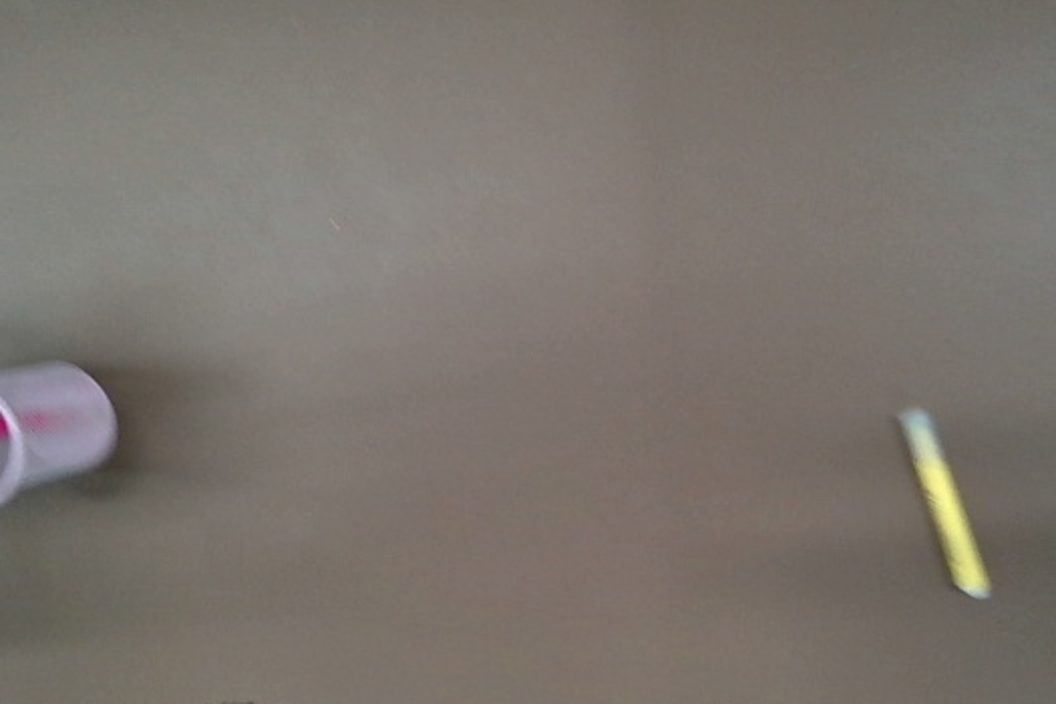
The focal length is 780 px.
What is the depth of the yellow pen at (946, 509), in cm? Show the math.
Real size ≈ 14.3 cm
Opposite edges: (912, 408), (977, 598)
Size in pixels = √((977 - 912)² + (598 - 408)²) = 201 px
Distance = focal length · real size / size in pixels = 780 · 14.3 / 201 = 55.5 cm
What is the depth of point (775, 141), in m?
0.498
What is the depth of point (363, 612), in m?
0.603
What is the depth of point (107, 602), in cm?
63.3
